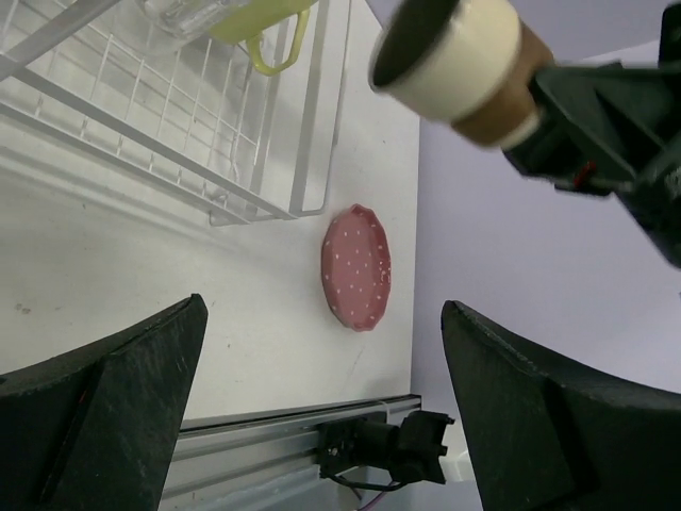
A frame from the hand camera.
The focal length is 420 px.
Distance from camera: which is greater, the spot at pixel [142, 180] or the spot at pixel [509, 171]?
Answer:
spot at pixel [509, 171]
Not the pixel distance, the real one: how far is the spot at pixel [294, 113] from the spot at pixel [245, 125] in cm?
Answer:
10.2
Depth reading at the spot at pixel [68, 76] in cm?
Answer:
30.6
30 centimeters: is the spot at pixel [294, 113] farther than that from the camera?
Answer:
yes
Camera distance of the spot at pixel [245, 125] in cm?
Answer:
46.7
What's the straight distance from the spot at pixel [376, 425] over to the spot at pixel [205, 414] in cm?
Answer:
29.0
